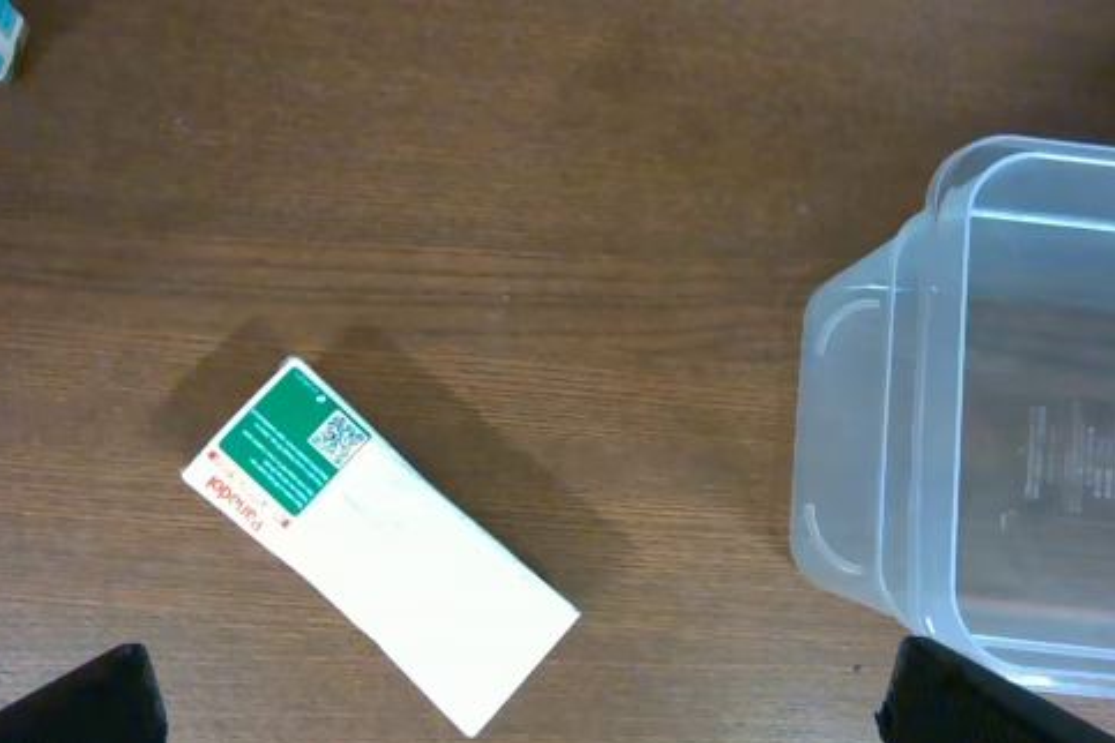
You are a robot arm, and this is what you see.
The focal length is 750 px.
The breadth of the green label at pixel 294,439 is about 3.2 centimetres.
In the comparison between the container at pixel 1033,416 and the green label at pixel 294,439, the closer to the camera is the green label.
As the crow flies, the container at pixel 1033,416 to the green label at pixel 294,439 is 26.6 centimetres.
